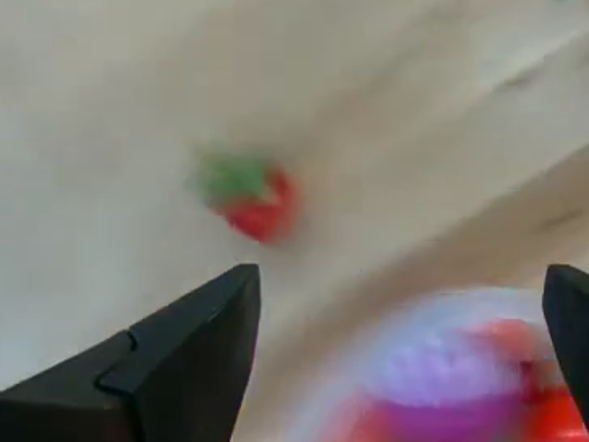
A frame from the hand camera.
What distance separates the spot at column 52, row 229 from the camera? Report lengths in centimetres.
23.7 centimetres.
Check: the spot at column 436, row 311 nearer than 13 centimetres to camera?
No.
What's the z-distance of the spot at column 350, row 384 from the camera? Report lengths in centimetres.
24.2 centimetres.
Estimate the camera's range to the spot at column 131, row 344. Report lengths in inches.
2.9 inches.
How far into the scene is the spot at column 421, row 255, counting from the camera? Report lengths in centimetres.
23.0 centimetres.
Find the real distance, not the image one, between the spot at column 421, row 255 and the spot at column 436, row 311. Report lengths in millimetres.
28 millimetres.
